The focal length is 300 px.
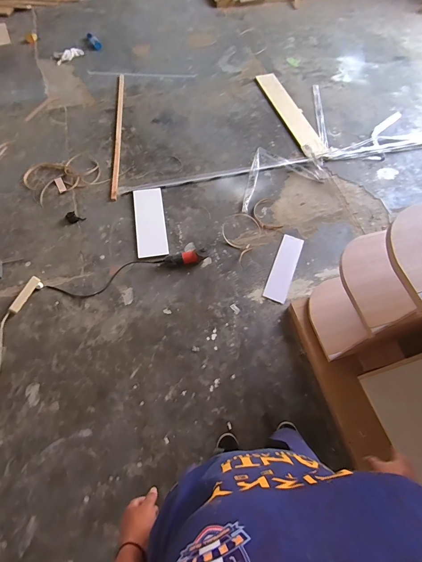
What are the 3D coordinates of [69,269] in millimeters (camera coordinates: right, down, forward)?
(-765, -61, 1643)

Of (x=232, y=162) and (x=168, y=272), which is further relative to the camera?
(x=232, y=162)

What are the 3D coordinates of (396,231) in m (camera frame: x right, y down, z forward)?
(0.542, -0.145, 0.887)

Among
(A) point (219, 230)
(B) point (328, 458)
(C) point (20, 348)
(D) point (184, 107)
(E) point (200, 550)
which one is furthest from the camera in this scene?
(D) point (184, 107)

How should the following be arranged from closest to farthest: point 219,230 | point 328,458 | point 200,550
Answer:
point 200,550, point 328,458, point 219,230

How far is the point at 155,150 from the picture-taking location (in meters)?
2.067

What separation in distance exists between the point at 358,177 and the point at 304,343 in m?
1.206

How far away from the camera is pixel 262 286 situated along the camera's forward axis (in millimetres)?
1629

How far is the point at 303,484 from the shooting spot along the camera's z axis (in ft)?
0.994

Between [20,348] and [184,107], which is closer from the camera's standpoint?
[20,348]

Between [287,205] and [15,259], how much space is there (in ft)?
5.183

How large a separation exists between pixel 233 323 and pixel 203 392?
1.202 ft

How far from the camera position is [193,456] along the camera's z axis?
1.262 m

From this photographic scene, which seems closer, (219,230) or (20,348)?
(20,348)

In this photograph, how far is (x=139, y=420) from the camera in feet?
4.306

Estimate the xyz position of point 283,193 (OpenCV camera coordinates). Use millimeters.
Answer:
(450, -547, 1890)

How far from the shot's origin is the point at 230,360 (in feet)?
4.775

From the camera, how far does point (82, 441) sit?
4.098ft

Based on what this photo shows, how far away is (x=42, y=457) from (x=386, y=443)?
1.402 meters

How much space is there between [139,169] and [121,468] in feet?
5.451

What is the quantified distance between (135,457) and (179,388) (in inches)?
12.54

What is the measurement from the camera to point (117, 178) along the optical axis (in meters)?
1.934

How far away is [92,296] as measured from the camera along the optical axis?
5.103 feet
